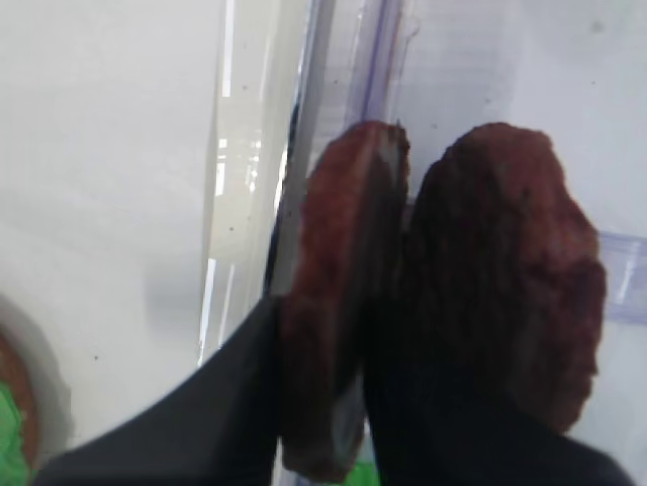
- What's the z-distance of the spot at (247,262) from the camera? Report lengths in cm. A rough figure will do.
- 18 centimetres.
- What's the z-distance of the spot at (435,28) from the camera? Report lengths in cm. A rough figure will do.
- 17 centimetres.
- What's the z-distance of the spot at (192,141) from the camera? Report lengths in cm. A rough figure will do.
- 17 centimetres.
- What's the z-distance of the spot at (349,357) from the camera? Report lengths in cm. A rough figure will do.
- 10 centimetres.
- What's the z-distance of the spot at (187,143) from the camera? Report lengths in cm. A rough figure will do.
- 17 centimetres.
